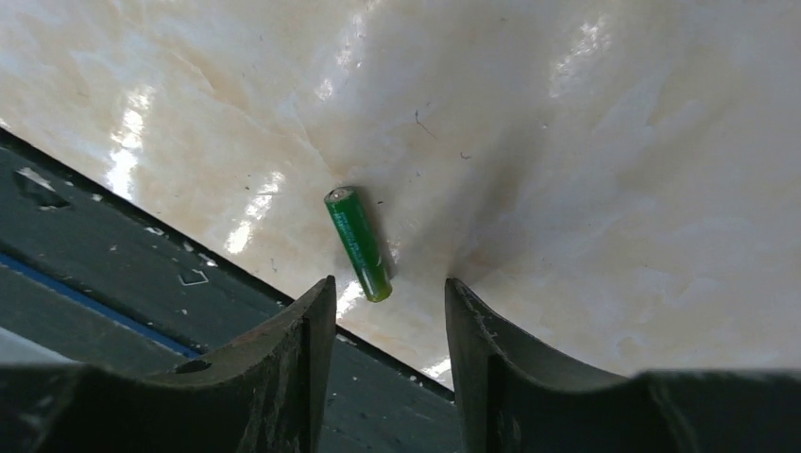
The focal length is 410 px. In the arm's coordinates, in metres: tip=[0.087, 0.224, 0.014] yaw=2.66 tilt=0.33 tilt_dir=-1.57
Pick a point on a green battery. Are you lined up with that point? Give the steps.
Green battery: pixel (359, 243)
Where the gripper would land: (389, 285)
Error right in the image ≈ -0.009 m
Error up in the image ≈ 0.020 m
Image right, in the arm's axes = (cos(yaw), sin(yaw)) = (cos(2.66), sin(2.66)) = (-0.886, 0.463)
Image up, in the arm's axes = (-sin(yaw), cos(yaw)) = (-0.463, -0.886)
Move = error right × image right + error up × image up = -0.009 × (-0.886, 0.463) + 0.020 × (-0.463, -0.886) = (-0.001, -0.022) m
New position = tip + move = (0.087, 0.224) + (-0.001, -0.022) = (0.086, 0.202) m
Length of the move = √((-0.001)² + (-0.022)²) = 0.022 m
Lined up (within 0.02 m)? 0.022 ≥ 0.02, so no
